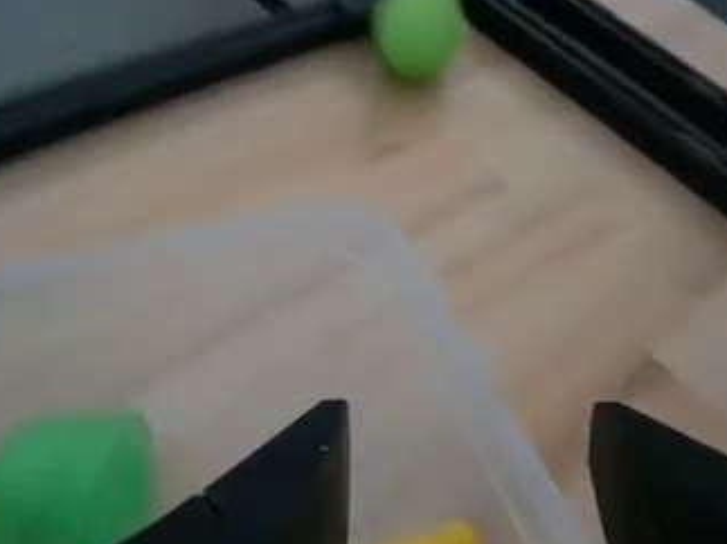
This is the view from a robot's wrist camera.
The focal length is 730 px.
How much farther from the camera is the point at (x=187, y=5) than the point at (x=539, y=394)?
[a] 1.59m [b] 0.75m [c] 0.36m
a
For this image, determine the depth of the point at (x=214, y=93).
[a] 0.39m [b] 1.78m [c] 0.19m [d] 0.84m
a
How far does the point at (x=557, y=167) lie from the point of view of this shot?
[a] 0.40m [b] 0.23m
a
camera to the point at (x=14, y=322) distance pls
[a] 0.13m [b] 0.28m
b
